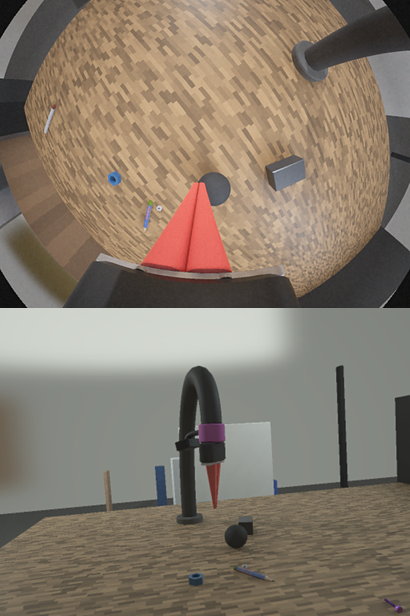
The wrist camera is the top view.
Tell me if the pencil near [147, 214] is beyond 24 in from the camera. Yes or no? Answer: No
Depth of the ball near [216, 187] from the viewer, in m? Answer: ~0.210 m
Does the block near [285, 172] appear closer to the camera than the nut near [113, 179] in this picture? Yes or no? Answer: Yes
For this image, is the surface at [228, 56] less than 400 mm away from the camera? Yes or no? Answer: Yes
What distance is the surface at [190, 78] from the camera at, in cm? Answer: ~22.5 cm
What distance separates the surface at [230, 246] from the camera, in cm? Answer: ~30.3 cm
